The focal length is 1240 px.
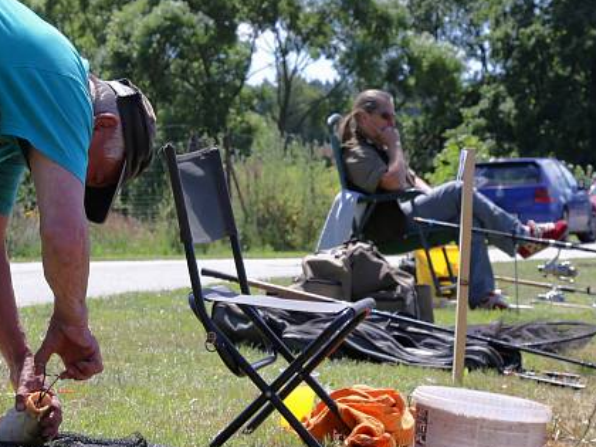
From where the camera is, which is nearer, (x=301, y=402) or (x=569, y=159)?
(x=301, y=402)

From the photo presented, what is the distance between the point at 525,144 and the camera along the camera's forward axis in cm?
4531

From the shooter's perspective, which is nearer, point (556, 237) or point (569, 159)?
point (556, 237)

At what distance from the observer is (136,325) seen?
728 centimetres

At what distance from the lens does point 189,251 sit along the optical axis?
4016 millimetres

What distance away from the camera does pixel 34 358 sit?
3477 mm

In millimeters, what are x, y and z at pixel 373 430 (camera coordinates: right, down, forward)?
(247, 676, 4055)

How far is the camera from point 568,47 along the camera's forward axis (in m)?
43.8

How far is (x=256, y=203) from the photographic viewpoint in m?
18.3

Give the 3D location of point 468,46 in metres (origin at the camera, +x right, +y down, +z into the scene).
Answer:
(8.13, -8.46, 59.72)

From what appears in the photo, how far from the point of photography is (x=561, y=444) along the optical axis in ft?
15.9

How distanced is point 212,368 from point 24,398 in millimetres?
2271

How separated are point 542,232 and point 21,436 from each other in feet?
17.7

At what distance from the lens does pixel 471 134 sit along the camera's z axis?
45250mm

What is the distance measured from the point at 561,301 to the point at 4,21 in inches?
314

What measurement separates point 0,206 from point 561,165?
2293 centimetres

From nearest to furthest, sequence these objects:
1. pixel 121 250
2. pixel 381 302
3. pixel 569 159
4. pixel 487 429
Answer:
pixel 487 429 → pixel 381 302 → pixel 121 250 → pixel 569 159

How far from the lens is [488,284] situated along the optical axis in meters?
8.89

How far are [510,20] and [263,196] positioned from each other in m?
29.4

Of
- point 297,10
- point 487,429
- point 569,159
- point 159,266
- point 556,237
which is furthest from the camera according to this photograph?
point 569,159

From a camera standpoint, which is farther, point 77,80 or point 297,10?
point 297,10

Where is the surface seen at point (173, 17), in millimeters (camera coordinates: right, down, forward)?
(-2930, -4857, 29111)

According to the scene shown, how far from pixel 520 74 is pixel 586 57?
2.69 m
